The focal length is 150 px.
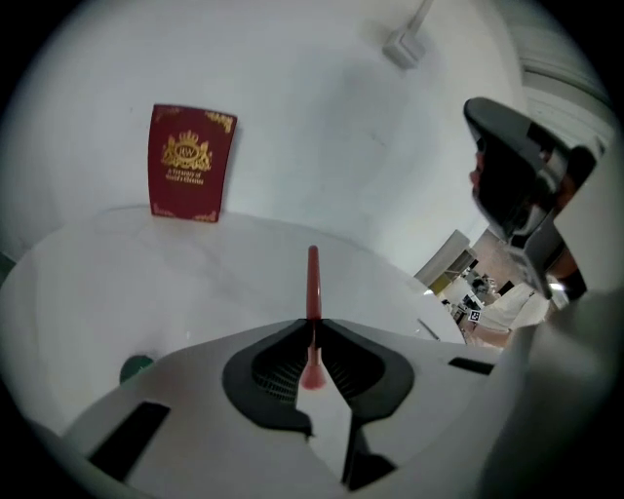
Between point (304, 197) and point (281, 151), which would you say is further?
point (304, 197)

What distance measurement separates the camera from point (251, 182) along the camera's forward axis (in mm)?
313

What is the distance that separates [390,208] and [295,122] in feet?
1.333

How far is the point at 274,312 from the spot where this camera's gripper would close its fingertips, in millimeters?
115

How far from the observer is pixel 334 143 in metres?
0.302

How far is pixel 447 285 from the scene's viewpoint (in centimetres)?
112.7

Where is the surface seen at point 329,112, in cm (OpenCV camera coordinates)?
(3.8, -29.7, 25.1)

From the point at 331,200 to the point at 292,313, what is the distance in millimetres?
316

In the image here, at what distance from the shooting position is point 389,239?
594 millimetres

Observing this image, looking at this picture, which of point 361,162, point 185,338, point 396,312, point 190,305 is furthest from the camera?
point 361,162

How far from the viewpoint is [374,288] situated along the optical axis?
0.344m

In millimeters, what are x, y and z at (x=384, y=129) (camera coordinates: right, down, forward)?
(188, -312, 296)

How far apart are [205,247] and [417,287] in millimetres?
626

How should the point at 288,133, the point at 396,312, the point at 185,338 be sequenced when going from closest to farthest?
1. the point at 185,338
2. the point at 288,133
3. the point at 396,312

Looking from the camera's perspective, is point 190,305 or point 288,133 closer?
point 190,305

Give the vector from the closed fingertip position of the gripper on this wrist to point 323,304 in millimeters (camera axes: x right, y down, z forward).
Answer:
(12, 43, 136)

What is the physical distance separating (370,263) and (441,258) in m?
0.811

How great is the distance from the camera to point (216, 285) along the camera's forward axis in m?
0.192

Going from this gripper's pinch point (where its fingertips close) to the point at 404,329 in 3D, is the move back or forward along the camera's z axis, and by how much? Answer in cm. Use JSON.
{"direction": "forward", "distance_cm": 15.7}

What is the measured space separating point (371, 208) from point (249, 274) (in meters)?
0.418

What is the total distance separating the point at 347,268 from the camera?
1.195 feet

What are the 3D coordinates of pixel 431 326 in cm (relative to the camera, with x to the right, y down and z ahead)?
(32.3, 21.0, 30.6)

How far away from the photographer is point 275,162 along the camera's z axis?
29.8 cm

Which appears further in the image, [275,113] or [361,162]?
[361,162]

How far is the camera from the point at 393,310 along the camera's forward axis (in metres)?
0.305

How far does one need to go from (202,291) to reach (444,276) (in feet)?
5.532

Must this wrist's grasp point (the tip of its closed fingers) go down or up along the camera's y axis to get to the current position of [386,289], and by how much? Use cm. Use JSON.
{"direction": "down", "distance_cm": 5.5}
